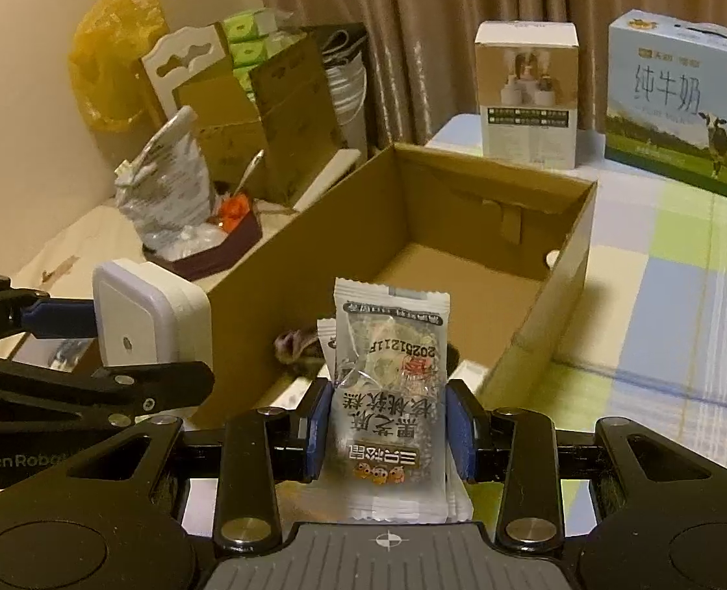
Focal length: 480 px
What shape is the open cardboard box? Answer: It is rectangular.
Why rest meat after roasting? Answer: Resting helps the meat keep more of its juices when it is cut.
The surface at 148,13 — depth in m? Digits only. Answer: 1.224
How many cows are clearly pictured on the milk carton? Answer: One
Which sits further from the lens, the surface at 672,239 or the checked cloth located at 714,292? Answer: surface at 672,239
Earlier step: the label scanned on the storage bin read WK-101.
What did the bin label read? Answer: The bin label read WK-101.
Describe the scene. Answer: A gripper holds a small wrapped snack in front of an open cardboard box on a table with a checked cloth. Two more boxes stand at the back of the table near a brown curtain. On the left there is a cluttered surface with bags and a carton, and a yellow plastic bag hangs by the wall.
